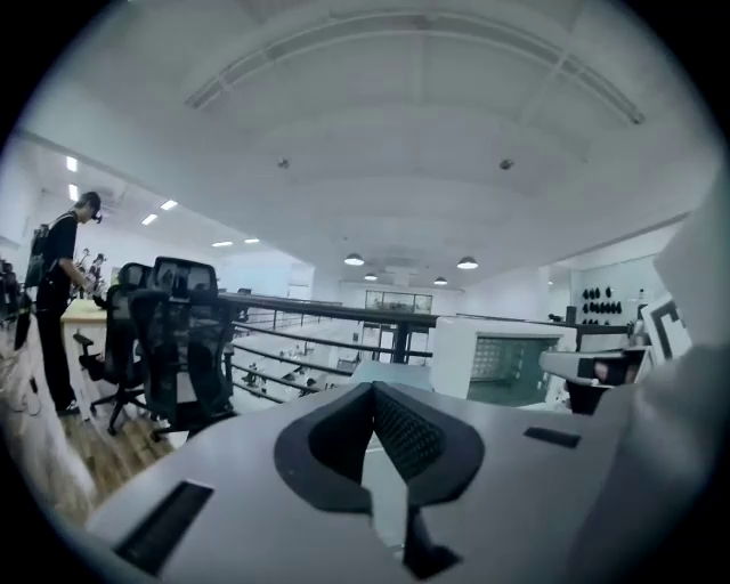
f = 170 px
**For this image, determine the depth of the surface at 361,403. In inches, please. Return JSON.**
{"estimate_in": 3.6}

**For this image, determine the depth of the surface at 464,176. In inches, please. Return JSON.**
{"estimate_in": 95.2}

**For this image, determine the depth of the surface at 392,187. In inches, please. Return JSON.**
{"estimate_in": 117.0}

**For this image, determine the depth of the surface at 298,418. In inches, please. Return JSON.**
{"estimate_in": 2.5}

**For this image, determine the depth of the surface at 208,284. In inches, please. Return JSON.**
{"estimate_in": 24.2}

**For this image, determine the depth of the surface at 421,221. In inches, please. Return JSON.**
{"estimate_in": 149.7}

